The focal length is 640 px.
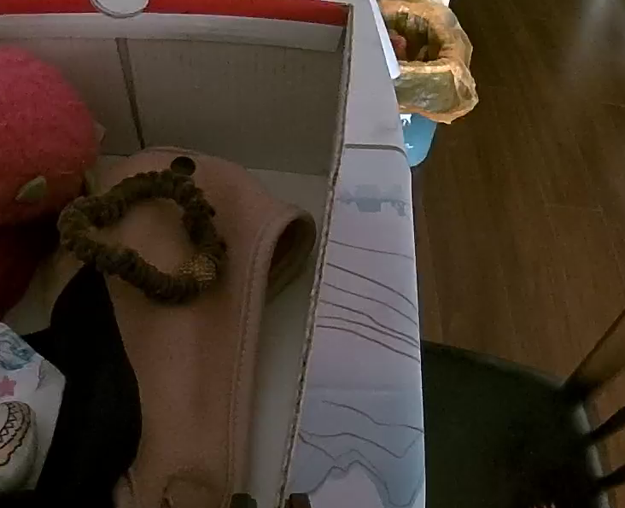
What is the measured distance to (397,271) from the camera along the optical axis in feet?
0.979

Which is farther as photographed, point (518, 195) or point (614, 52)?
point (614, 52)

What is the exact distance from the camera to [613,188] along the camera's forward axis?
1.393 meters

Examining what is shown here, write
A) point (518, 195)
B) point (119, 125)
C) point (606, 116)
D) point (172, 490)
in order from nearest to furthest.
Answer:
point (172, 490)
point (119, 125)
point (518, 195)
point (606, 116)

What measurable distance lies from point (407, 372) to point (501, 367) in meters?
0.416

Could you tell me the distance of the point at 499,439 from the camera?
58.7 cm

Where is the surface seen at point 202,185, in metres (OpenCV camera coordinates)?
(-0.049, -0.032, 0.287)

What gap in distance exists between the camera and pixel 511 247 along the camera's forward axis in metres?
1.255

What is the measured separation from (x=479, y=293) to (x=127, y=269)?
102.6 cm

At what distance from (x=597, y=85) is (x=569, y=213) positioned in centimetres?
56.5

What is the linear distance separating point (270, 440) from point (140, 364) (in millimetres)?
60

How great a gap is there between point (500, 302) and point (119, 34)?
101.8cm

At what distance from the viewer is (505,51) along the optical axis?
5.579 ft

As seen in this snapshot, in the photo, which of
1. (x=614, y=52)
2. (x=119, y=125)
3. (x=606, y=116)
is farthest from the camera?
(x=614, y=52)

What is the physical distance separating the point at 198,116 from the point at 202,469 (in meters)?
0.175

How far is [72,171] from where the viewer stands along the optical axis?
0.253 m

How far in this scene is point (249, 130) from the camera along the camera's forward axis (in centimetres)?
31.3

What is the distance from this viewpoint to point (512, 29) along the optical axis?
1.781 meters

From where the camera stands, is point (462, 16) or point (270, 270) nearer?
point (270, 270)

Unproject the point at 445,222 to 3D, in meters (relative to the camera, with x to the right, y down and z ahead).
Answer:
(0.270, -0.068, 1.287)

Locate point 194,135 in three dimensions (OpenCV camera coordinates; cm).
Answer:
(-5.9, -6.2, 32.0)

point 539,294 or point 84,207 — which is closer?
point 84,207

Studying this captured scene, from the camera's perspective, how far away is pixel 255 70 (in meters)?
0.284
